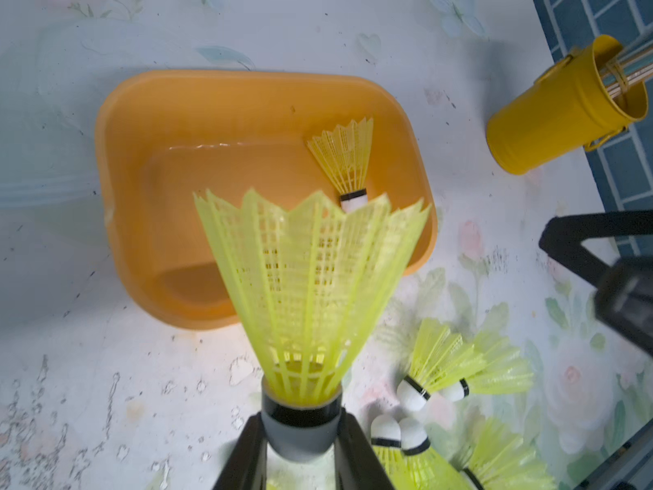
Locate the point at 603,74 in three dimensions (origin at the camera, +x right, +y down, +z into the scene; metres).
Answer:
(0.296, -0.171, 0.340)

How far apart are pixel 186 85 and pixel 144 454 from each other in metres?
0.250

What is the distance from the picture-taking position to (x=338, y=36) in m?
0.345

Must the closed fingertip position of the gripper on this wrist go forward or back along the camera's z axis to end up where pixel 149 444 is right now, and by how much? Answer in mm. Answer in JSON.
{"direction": "forward", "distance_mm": 89}

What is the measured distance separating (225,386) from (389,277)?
19.0 cm

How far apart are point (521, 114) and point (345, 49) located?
0.757 feet

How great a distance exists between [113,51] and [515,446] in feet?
1.647

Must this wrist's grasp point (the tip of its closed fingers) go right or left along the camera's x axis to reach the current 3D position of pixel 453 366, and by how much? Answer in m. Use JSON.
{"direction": "right", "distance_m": 0.128}

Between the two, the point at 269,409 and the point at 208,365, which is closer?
the point at 269,409

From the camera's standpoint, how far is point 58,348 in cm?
17.2

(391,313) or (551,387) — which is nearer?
(391,313)

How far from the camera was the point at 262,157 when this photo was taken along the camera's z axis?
0.863 ft

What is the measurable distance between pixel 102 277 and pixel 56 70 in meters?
0.164

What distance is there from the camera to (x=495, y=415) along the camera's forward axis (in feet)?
1.045

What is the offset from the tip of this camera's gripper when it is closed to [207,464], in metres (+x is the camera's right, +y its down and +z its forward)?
(-0.082, 0.101, 0.101)

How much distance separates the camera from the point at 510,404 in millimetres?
331

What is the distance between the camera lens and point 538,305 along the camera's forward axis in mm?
387

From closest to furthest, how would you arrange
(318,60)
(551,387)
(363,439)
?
(363,439) < (318,60) < (551,387)

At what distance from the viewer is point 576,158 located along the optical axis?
1.646 ft

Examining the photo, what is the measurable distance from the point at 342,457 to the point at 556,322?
0.443 m

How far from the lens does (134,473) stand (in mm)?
173

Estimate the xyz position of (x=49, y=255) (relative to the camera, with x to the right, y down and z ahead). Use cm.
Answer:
(-20.3, 0.6, 18.1)

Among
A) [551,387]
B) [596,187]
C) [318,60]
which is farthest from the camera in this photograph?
[596,187]

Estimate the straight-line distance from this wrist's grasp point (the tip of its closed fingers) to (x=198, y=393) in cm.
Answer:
15.2

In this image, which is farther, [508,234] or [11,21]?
[508,234]

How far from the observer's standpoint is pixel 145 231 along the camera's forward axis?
0.676 ft

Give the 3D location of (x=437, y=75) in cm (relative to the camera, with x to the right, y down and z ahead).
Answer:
(14.7, -21.4, 40.2)
